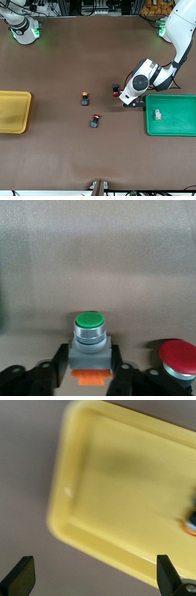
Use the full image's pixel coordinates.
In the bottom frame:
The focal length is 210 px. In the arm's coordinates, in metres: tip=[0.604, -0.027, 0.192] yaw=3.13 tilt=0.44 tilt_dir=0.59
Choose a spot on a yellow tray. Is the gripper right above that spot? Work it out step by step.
Yellow tray: at (113, 541)
Going straight down, the gripper lands at: (144, 481)
Gap right in the picture ≈ -0.052 m
Gap up in the picture ≈ -0.128 m
Picture right, in the arm's axes = (cos(yaw), sin(yaw)) = (cos(3.13), sin(3.13)) = (-1.000, 0.012)
Picture up, in the arm's axes = (-sin(yaw), cos(yaw)) = (-0.012, -1.000)
Move = gap right × picture right + gap up × picture up = -0.052 × (-1.000, 0.012) + (-0.128) × (-0.012, -1.000) = (0.054, 0.127) m
Target = tip + move = (0.604, -0.027) + (0.054, 0.127) = (0.658, 0.100) m
Length of the move = √(0.054² + 0.127²) = 0.138 m
Lined up (within 0.02 m)? 0.138 ≥ 0.02, so no
